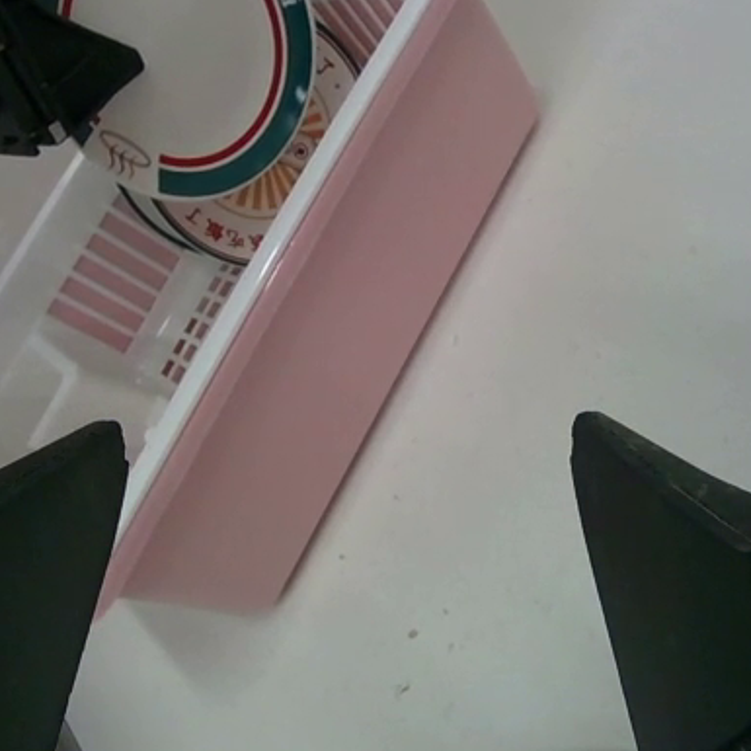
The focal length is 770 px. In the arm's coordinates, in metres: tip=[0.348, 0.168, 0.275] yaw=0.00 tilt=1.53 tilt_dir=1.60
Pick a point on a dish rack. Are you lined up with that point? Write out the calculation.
Dish rack: pixel (246, 377)
Spot straight below the gripper: (720, 680)
Offset right in the image ~ -0.159 m
Offset up in the image ~ 0.142 m
Image right, in the arm's axes = (cos(yaw), sin(yaw)) = (cos(0.00), sin(0.00)) = (1.000, 0.000)
Image up, in the arm's axes = (-sin(yaw), cos(yaw)) = (0.000, 1.000)
Move = offset right * image right + offset up * image up = -0.159 * (1.000, 0.000) + 0.142 * (0.000, 1.000) = (-0.159, 0.142) m
Target = tip + move = (0.348, 0.168) + (-0.159, 0.142) = (0.189, 0.310) m
Distance to move = sqrt((-0.159)**2 + 0.142**2) = 0.213 m
Lined up (within 0.02 m)? 0.213 >= 0.02, so no
